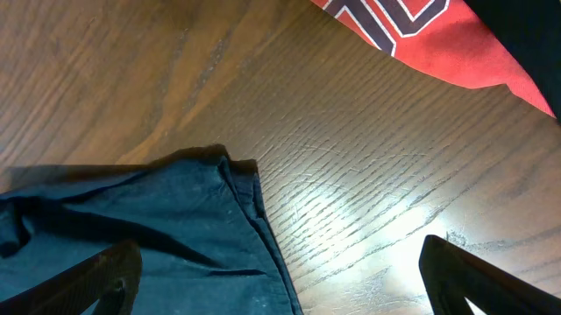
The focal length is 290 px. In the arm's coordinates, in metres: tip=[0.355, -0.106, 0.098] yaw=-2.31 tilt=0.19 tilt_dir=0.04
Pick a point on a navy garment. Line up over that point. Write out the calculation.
Navy garment: pixel (184, 206)
Going straight down, the gripper lands at: (299, 161)
Gap right in the image ≈ -0.088 m
Gap up in the image ≈ -0.041 m
Image right, in the arm's axes = (cos(yaw), sin(yaw)) = (cos(-2.31), sin(-2.31)) = (-0.674, -0.739)
Image up, in the arm's axes = (-sin(yaw), cos(yaw)) = (0.739, -0.674)
Move = gap right · image right + gap up · image up = -0.088 · (-0.674, -0.739) + (-0.041) · (0.739, -0.674) = (0.029, 0.093) m
Target = tip + move = (0.355, -0.106) + (0.029, 0.093) = (0.384, -0.013) m
Distance to move = √(0.029² + 0.093²) = 0.097 m
Already lined up (within 0.02 m)? 0.097 ≥ 0.02, so no
